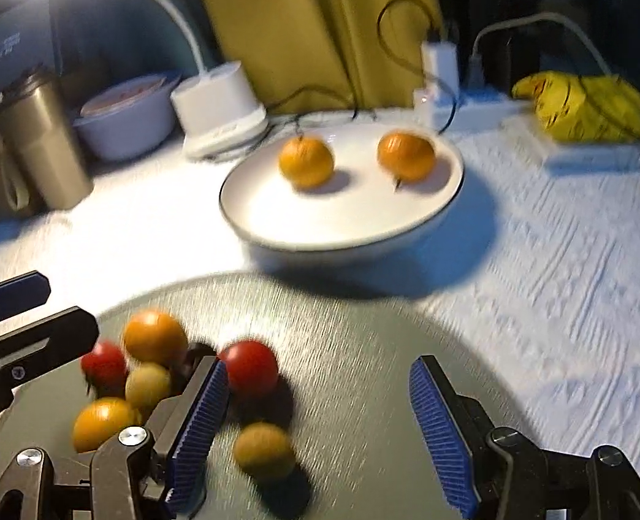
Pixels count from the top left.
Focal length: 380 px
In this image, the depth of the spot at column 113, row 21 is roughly 403 millimetres.
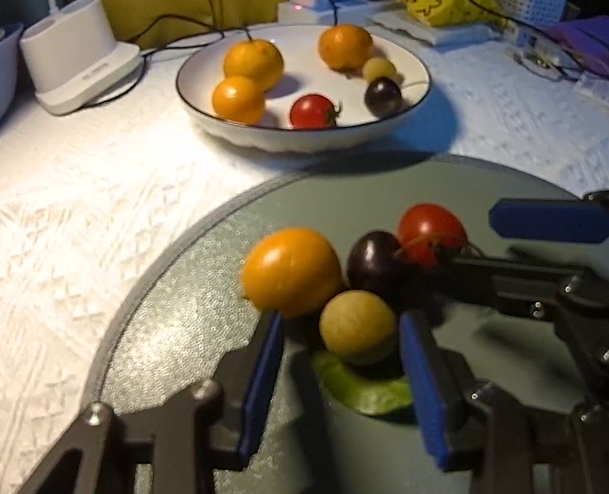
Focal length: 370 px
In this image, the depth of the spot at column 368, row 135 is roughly 190 millimetres.
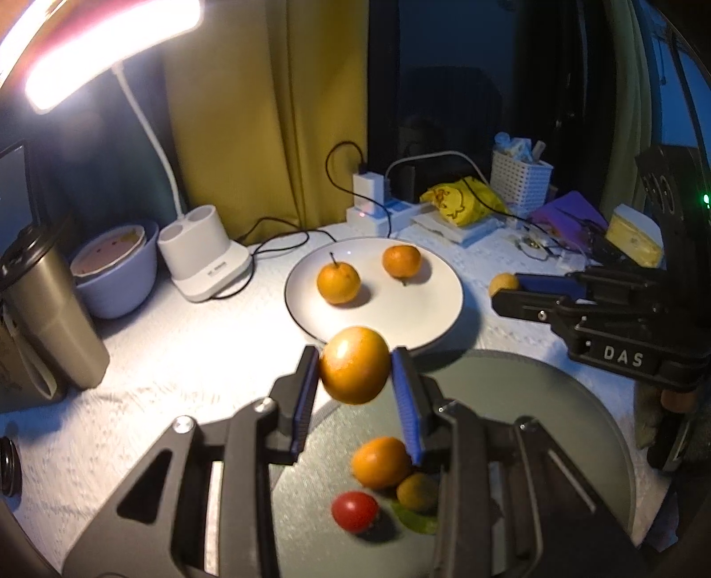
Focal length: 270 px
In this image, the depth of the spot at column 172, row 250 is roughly 271 millimetres.
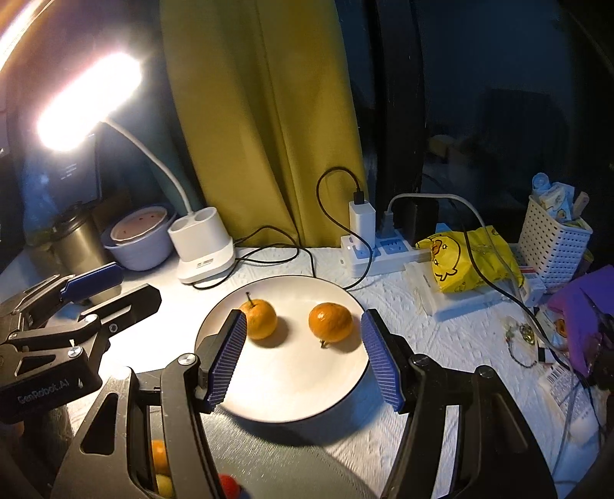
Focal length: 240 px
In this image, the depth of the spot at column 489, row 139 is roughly 284 millimetres.
